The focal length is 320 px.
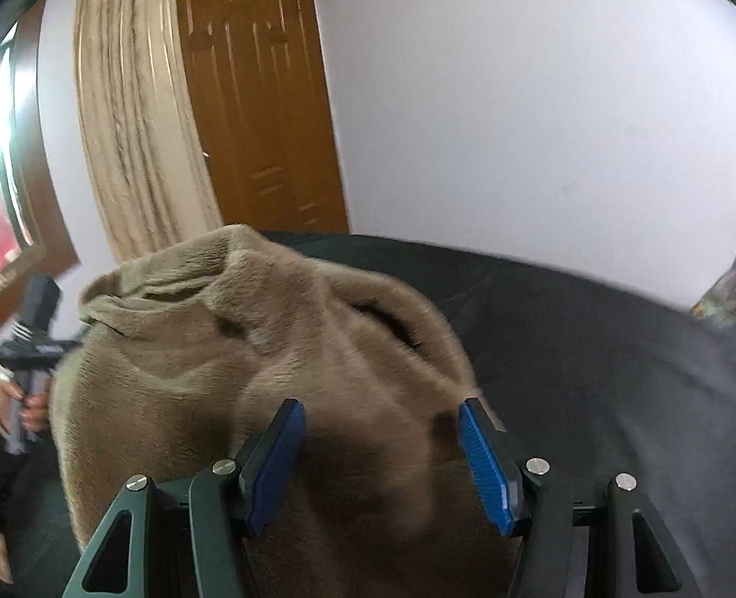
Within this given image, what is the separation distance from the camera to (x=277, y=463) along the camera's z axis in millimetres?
81

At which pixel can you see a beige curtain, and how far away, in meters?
[135, 128], 0.746 meters

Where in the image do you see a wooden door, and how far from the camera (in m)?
[263, 103], 1.263 m

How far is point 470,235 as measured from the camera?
4.870 ft

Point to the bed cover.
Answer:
[608,350]

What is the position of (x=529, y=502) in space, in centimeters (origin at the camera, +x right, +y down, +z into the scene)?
(4.0, 5.0, 6.0)

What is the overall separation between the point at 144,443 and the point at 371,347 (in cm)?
10.7

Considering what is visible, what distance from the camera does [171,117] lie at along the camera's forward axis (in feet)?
2.655

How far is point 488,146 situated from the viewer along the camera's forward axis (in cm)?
119.2

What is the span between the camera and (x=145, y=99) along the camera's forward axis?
0.721 metres

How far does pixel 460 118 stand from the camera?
1.192 metres

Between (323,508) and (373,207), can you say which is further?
(373,207)

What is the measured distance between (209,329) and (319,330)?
0.055m

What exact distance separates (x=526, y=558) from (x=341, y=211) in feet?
6.559

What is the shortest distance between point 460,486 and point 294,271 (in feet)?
0.369

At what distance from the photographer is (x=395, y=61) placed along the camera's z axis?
1.204m

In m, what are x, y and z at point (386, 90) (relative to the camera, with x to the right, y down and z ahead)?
(0.084, -1.028, 1.320)

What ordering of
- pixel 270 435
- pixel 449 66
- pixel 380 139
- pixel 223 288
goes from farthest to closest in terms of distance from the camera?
1. pixel 380 139
2. pixel 449 66
3. pixel 223 288
4. pixel 270 435

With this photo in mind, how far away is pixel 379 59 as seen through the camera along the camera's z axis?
1245mm

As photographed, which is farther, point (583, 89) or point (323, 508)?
point (583, 89)
